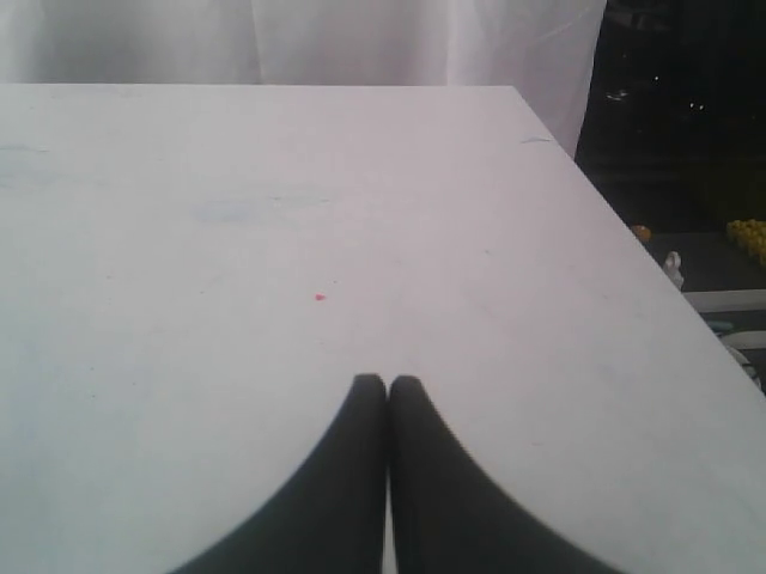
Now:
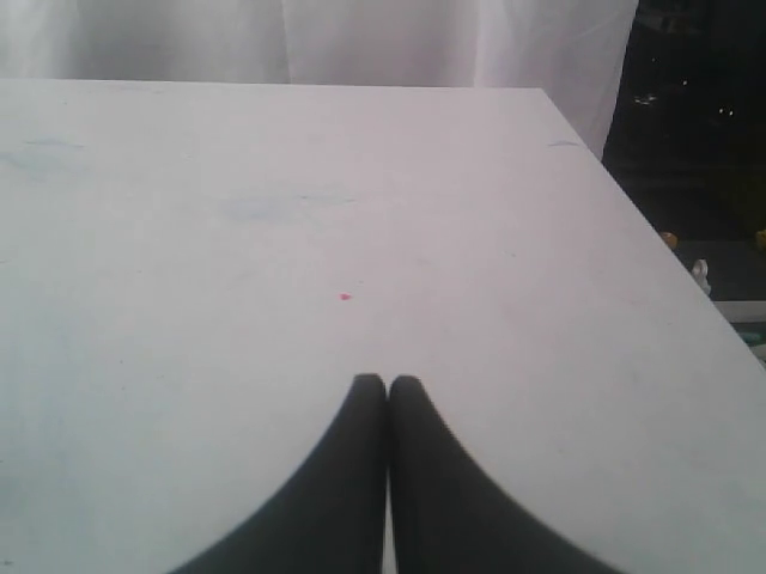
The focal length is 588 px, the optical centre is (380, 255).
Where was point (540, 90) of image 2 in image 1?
[512, 88]
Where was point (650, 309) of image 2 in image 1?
[623, 302]
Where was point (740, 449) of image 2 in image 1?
[713, 438]
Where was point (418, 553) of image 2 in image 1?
on the gripper
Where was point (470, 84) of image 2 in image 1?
[444, 82]
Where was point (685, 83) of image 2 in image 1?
[656, 79]
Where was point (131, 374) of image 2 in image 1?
[102, 383]
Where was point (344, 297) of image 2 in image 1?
[320, 298]
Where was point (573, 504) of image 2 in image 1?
[551, 499]
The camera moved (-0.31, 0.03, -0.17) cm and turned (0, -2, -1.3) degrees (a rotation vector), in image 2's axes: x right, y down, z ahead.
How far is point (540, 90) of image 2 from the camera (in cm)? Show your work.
In image 1: (512, 88)
Lens distortion: small
Without the rotation = (512, 88) rotated by (0, 2, 1.3) degrees = (538, 90)
Shift in x = 538 - 540 = -2 px, too small to triangulate
Depth by eye: about 75.2 cm
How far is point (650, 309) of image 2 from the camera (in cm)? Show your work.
In image 1: (623, 302)
Lens distortion: small
Without the rotation = (623, 302) rotated by (0, 2, 1.3) degrees = (646, 309)
Shift in x = 646 - 650 = -4 px, too small to triangulate
Depth by eye: about 41.3 cm
